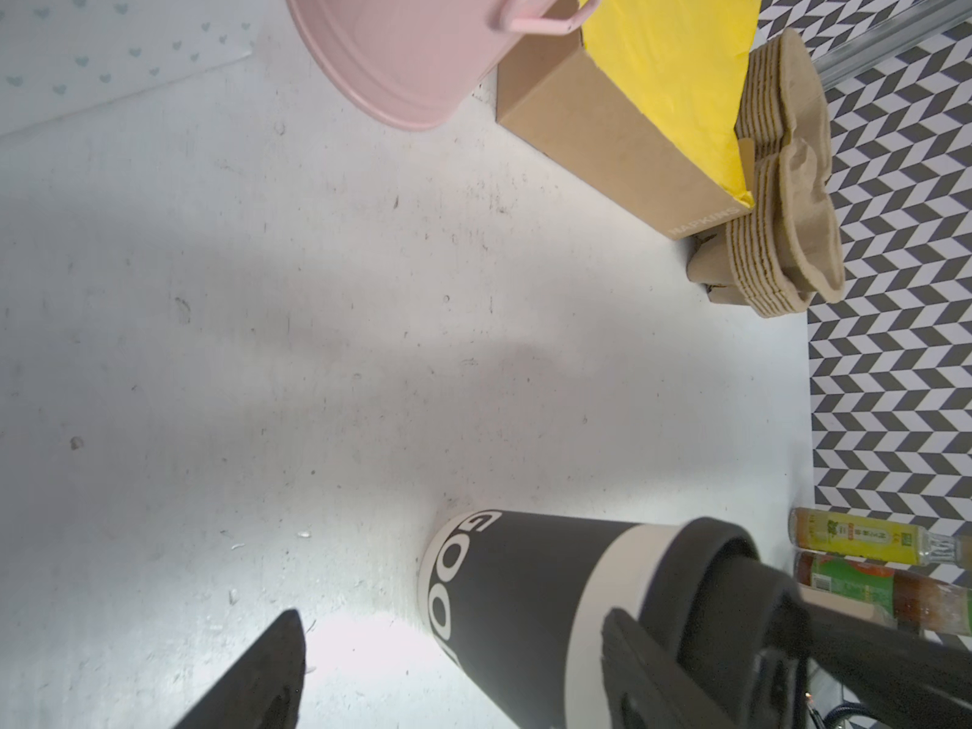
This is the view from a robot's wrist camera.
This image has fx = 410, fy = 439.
Input: Horizontal alignment with the small pink bucket-shaped cup requires moving which way, left or right?
Output: left
Input: left or right to line up w/ the brown cardboard box at (x=565, y=108)?
Output: right
Input: I'd like to know the vertical offset, gripper frame, from my fingers' line to the brown cardboard box at (x=565, y=108).
Output: up: 12 centimetres
